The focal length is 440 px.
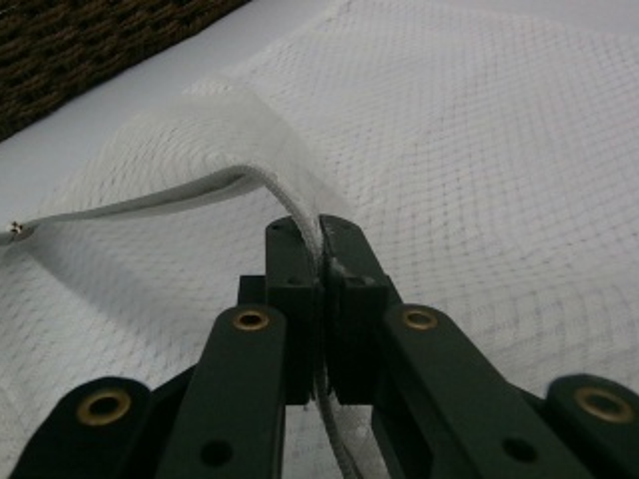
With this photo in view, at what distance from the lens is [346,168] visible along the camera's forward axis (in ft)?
0.677

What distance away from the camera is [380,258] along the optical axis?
0.553ft

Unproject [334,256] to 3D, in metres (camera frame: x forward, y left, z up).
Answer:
(0.087, -0.003, -0.003)

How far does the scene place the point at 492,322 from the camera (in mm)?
147

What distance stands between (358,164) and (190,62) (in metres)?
0.166

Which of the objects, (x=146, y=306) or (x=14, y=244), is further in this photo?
(x=14, y=244)

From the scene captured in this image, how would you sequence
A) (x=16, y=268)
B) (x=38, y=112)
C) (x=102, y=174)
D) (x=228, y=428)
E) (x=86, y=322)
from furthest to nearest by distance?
1. (x=38, y=112)
2. (x=102, y=174)
3. (x=16, y=268)
4. (x=86, y=322)
5. (x=228, y=428)

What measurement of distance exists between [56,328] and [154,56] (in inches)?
8.88

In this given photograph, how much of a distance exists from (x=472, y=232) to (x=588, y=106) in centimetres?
10.8

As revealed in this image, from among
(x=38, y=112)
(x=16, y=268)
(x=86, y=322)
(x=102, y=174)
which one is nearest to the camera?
(x=86, y=322)

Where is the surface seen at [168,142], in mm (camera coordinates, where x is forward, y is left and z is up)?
(220, 79, 50)

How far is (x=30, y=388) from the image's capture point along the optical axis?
0.435 ft

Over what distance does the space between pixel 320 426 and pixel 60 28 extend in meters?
0.268

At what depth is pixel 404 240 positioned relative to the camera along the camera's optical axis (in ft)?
0.571

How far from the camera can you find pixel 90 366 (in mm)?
137

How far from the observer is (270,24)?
0.328 meters

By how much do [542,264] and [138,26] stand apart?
0.921 ft

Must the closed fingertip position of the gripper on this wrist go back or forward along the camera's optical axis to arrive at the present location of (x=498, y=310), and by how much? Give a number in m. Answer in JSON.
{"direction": "forward", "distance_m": 0.038}

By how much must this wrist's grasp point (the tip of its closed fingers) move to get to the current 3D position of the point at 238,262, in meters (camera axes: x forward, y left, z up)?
(0.057, 0.032, -0.003)

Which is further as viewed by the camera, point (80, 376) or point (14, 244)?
point (14, 244)

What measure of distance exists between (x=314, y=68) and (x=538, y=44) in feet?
0.441

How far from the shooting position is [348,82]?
0.260 m

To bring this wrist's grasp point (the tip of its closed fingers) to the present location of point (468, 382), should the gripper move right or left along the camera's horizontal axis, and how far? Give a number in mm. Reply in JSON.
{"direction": "right", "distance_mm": 20}

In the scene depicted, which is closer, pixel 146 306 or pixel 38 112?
pixel 146 306

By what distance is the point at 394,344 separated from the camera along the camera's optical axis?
0.069 m

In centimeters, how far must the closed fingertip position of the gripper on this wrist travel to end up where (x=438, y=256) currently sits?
7.1

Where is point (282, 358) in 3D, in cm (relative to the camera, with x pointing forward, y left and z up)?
(6.3, 0.5, -1.7)
